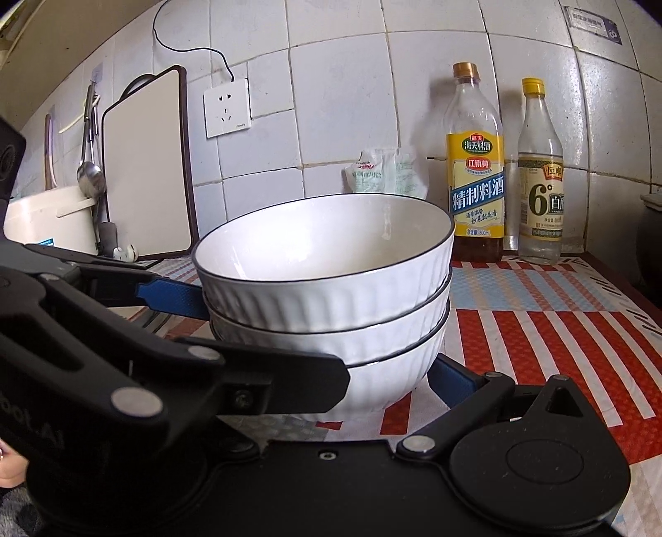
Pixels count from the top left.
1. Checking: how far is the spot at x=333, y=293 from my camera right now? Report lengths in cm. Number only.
8.3
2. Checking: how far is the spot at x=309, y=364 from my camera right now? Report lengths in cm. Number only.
8.4
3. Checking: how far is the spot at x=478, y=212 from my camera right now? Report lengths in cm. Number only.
33.7
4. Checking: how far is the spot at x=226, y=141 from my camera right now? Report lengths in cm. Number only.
46.6
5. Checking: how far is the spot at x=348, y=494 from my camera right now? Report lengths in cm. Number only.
4.4
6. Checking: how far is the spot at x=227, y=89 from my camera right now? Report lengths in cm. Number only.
42.2
